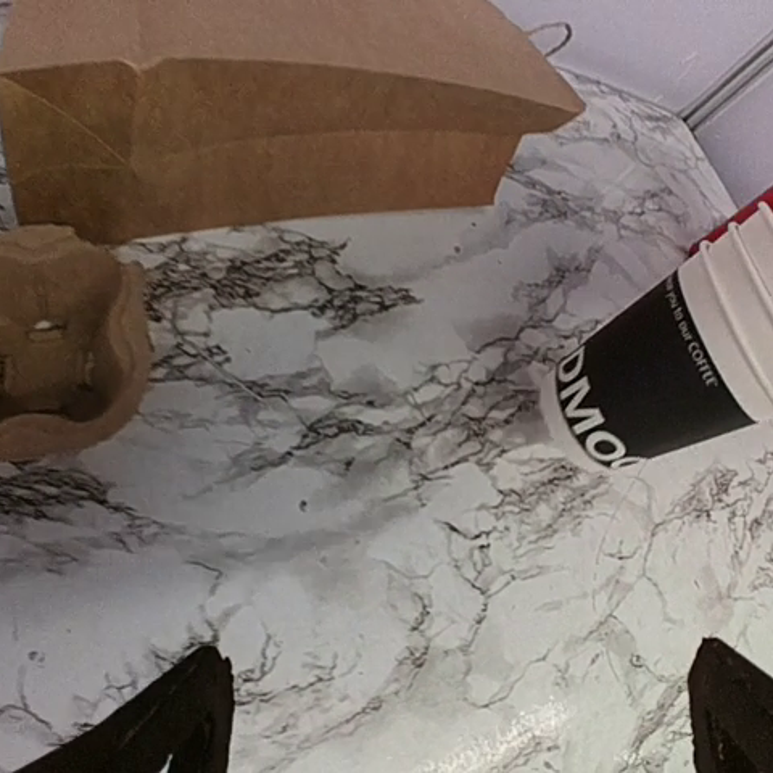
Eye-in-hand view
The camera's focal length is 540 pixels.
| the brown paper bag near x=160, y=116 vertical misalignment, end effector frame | 117 mm up |
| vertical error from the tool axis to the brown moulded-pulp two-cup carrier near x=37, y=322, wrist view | 34 mm up |
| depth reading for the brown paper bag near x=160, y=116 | 184 mm |
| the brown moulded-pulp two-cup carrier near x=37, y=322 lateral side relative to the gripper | left |
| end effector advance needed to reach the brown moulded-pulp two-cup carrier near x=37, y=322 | 137 mm |
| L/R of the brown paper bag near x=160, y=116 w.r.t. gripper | left |
